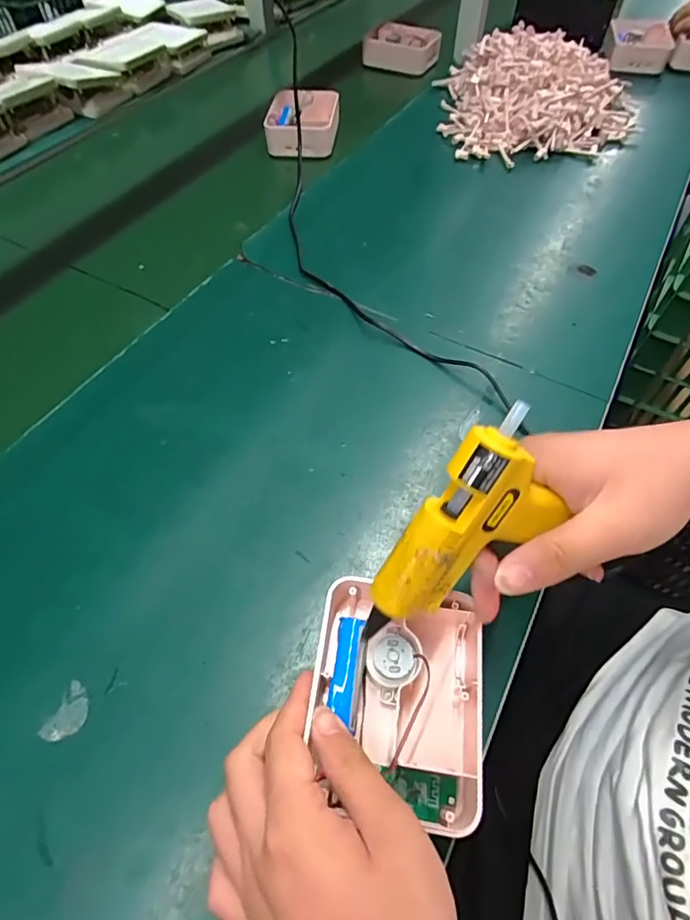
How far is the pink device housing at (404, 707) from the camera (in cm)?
30.2
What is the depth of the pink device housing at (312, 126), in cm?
73.8
